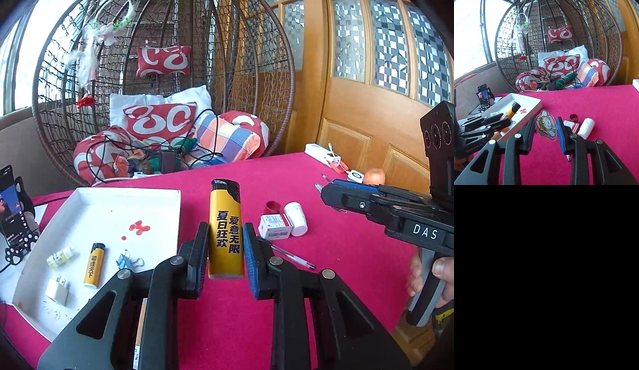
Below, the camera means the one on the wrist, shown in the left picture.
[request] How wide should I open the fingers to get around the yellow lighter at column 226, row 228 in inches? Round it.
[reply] The yellow lighter at column 226, row 228 is approximately 1in in width.
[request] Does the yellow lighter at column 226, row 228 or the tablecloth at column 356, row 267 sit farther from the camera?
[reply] From the camera's viewpoint, the farther of the yellow lighter at column 226, row 228 and the tablecloth at column 356, row 267 is the tablecloth.
